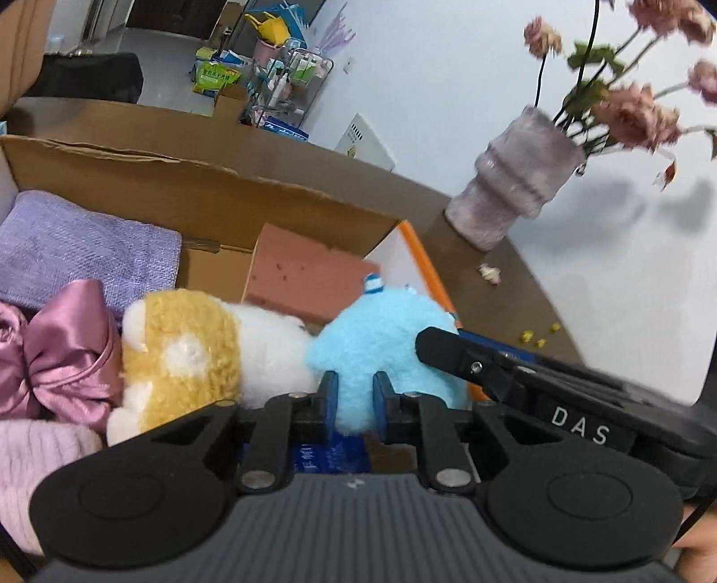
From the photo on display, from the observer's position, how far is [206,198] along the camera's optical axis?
7.91 inches

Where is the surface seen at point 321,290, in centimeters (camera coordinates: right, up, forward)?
(-2.4, 0.6, 22.4)

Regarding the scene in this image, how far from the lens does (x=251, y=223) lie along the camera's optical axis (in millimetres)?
227

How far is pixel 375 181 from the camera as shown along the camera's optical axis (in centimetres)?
47.3

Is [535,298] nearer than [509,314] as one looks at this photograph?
No

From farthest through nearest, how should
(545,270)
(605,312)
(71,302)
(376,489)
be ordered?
(545,270) → (605,312) → (71,302) → (376,489)

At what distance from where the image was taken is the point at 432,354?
148 mm

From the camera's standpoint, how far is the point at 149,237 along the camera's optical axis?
186 mm

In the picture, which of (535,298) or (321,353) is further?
(535,298)

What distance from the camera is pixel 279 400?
0.319 feet

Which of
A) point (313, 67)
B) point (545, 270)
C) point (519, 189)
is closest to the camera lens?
point (519, 189)

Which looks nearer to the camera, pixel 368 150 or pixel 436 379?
pixel 436 379

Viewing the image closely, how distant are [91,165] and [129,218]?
0.157ft

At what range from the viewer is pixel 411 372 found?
0.503ft

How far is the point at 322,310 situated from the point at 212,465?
0.505 feet

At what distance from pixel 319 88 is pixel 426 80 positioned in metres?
0.90

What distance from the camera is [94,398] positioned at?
10.5cm

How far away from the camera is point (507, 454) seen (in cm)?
6.4

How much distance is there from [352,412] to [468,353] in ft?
0.18

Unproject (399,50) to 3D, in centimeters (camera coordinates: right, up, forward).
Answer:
(17.1, 101.8, 108.3)

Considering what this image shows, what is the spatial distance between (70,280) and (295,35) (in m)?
2.33

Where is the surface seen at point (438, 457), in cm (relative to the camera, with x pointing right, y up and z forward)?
(1.8, -3.5, 6.7)

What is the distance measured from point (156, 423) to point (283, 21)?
2.55 meters
